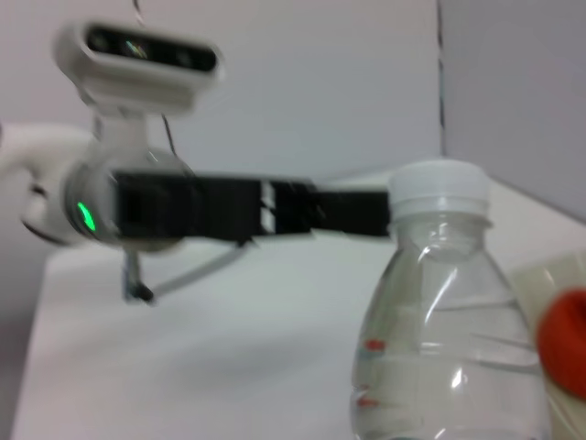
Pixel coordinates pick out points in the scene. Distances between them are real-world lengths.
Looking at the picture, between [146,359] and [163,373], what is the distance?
0.100 ft

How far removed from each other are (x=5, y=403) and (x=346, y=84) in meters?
0.697

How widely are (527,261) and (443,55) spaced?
0.368 metres

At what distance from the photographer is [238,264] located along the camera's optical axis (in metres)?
0.650

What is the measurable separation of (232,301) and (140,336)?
97 mm

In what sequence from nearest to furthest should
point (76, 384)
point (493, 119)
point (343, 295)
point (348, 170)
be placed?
1. point (76, 384)
2. point (343, 295)
3. point (493, 119)
4. point (348, 170)

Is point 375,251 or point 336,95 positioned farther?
point 336,95

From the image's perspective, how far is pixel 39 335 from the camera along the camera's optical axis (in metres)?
0.565

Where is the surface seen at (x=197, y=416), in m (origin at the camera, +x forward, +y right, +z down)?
(0.435, -0.079, 0.152)

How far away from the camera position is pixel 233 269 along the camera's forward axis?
64.2 centimetres

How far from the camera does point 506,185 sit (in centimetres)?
74.6

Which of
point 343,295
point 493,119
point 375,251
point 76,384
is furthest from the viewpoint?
point 493,119

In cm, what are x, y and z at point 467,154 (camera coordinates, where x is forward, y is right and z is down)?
(81.7, 24.7, -9.8)

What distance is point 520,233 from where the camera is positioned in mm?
629

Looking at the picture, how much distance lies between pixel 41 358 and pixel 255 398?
0.734 ft

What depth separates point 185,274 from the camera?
2.113 ft

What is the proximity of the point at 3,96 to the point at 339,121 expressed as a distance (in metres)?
0.444

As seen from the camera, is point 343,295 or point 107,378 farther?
point 343,295

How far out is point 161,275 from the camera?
25.54 inches

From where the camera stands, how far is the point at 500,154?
743 millimetres

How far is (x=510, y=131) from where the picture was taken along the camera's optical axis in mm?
712

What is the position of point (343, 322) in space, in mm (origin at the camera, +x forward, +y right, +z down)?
(523, 42, 95)

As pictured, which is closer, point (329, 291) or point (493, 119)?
point (329, 291)
